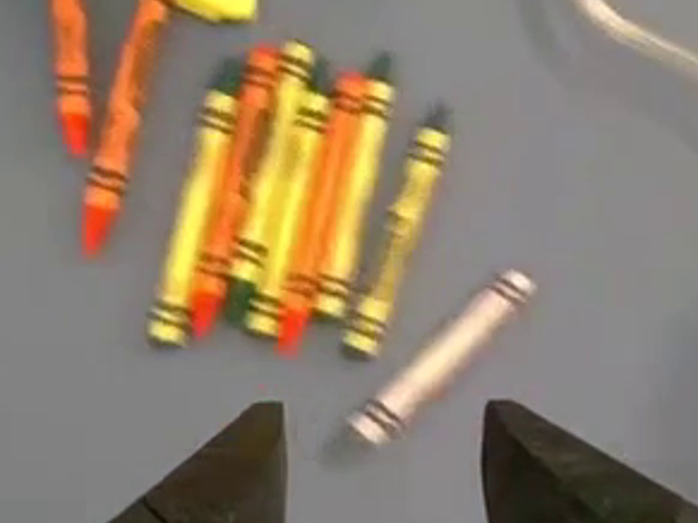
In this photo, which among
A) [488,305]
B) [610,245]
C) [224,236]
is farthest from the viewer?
[610,245]

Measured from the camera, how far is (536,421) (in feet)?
0.319

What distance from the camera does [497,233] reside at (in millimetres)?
272

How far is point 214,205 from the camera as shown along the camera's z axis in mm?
238

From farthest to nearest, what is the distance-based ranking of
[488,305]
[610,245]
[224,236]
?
[610,245], [488,305], [224,236]

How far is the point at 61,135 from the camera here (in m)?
0.230

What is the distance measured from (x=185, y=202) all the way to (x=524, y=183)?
0.118 m

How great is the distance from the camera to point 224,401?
0.766ft

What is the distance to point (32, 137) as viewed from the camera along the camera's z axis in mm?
227

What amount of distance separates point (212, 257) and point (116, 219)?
30mm

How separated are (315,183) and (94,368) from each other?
8.8cm

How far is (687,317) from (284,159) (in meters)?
0.161

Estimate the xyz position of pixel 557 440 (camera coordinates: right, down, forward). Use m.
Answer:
(0.024, 0.021, 0.090)

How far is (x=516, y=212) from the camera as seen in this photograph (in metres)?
0.276

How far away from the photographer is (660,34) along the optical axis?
0.308m

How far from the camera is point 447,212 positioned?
0.877 ft

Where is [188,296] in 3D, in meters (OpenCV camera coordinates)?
(-0.048, 0.011, 0.231)

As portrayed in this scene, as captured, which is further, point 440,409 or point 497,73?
point 497,73

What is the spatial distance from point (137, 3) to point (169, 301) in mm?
92

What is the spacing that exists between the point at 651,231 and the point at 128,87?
0.191m

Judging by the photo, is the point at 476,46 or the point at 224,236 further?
the point at 476,46

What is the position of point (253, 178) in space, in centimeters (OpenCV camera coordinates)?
(-3.0, -2.5, 24.4)

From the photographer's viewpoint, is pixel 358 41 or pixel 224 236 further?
pixel 358 41
